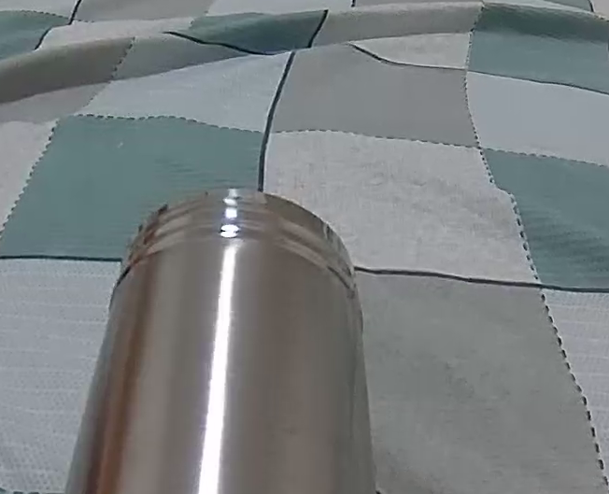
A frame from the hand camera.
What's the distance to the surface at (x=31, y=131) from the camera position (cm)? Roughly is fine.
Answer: The depth is 32 centimeters.
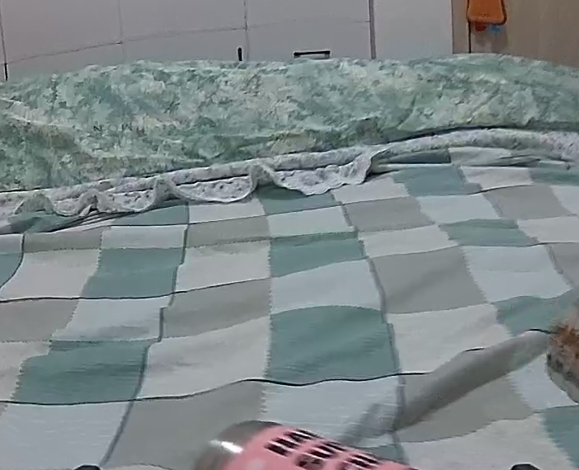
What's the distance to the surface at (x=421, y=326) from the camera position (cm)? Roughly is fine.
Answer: The depth is 50 centimeters.
